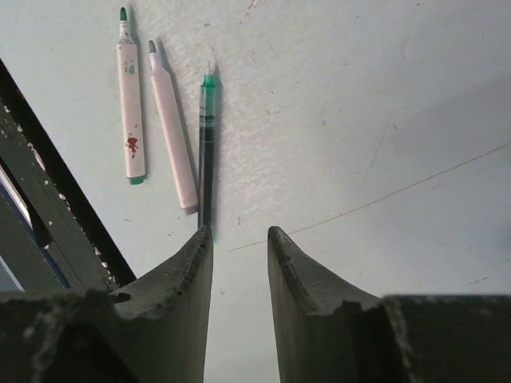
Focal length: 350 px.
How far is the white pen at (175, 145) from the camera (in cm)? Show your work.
Real size ≈ 11.0 cm
Opposite edges: (152, 41), (191, 212)
Apparent size = √((191 - 152)² + (212 - 41)²) = 175 px
Distance = focal length × real size / apparent size = 350 × 11.0 / 175 = 22.0 cm
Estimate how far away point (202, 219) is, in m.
0.235
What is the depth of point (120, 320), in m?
0.042
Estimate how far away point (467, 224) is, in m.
0.185
